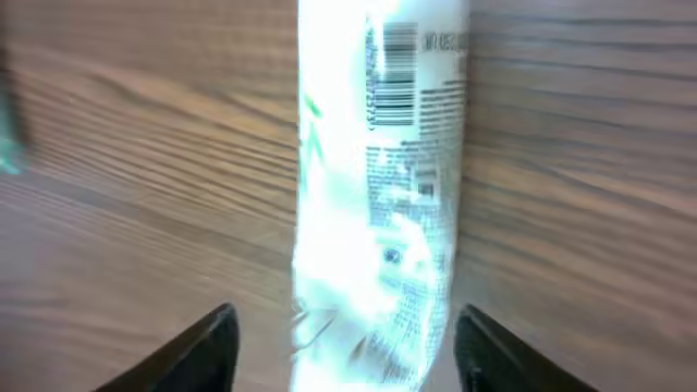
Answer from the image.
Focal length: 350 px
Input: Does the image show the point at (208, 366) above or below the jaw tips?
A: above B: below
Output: B
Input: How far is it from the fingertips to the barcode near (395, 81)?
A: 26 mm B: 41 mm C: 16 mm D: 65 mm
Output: D
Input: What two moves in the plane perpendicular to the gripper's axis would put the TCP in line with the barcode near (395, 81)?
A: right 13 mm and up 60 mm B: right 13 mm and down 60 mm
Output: A
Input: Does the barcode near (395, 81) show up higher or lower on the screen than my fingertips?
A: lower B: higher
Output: B
